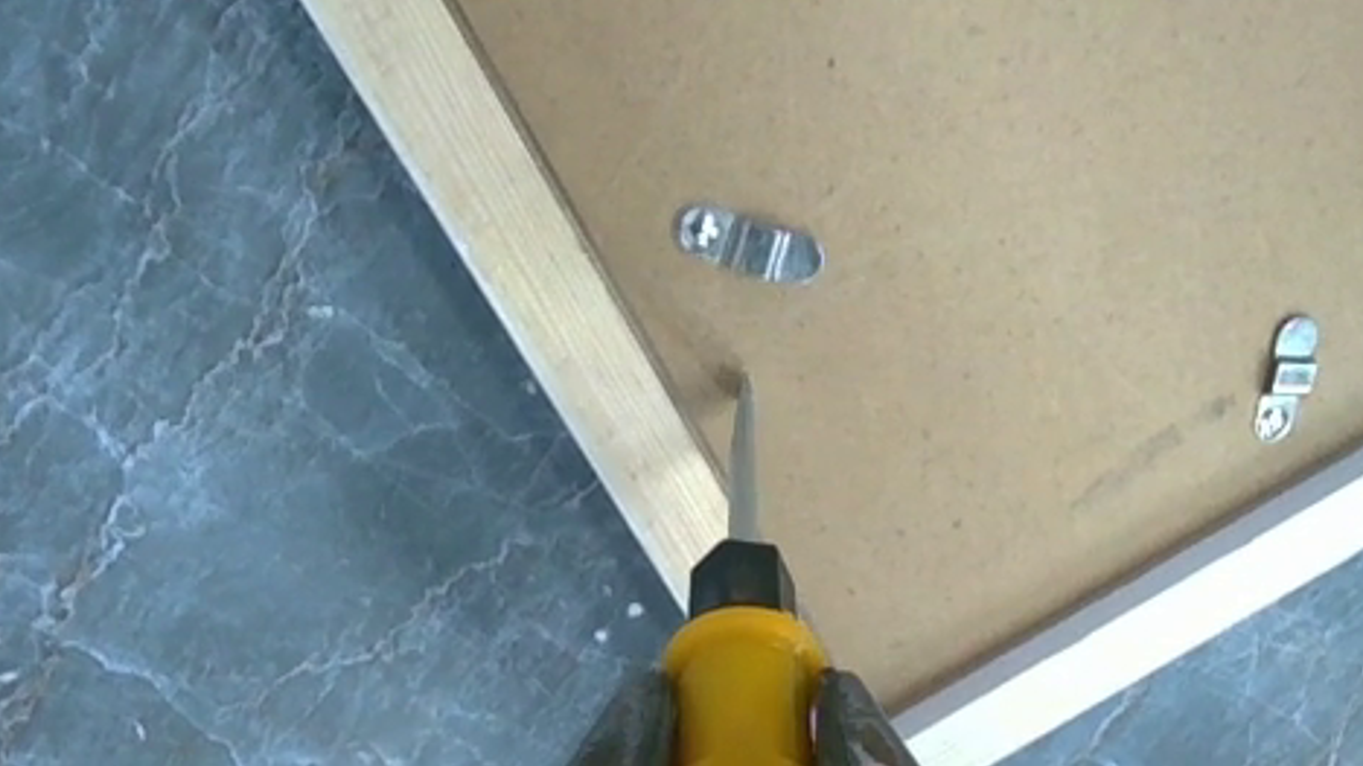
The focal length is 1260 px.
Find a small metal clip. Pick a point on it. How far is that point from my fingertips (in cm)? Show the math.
Where the fingertips would meet: pixel (746, 700), depth ~ 14.9 cm
Small metal clip: pixel (764, 249), depth ~ 19.2 cm
Forward = object depth - fingertip depth = 19.2 - 14.9 = 4.3 cm
Right of the fingertips ~ 0.2 cm
Down from the fingertips ~ -6.3 cm
Straight-line distance = sqrt(forward**2 + right**2 + down**2) = sqrt(4.3**2 + 0.2**2 + (-6.3)**2) = 7.6 cm
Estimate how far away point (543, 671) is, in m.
0.224
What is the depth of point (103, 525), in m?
0.196
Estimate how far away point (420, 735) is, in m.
0.224
